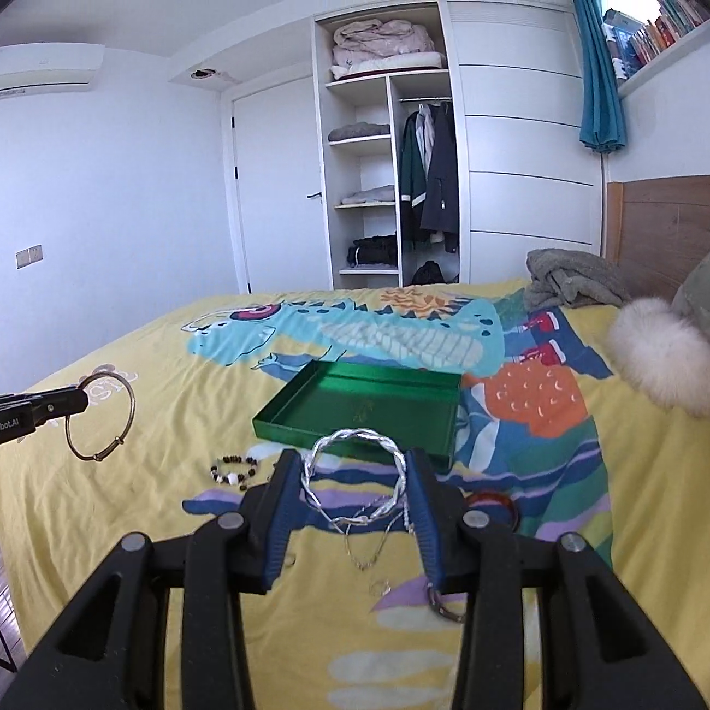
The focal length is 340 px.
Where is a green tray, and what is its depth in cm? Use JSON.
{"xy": [408, 405], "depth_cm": 57.0}
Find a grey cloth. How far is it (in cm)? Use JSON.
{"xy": [566, 277], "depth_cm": 71.3}
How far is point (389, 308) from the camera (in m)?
1.06
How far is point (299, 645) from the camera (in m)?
0.23
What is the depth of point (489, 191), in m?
1.34
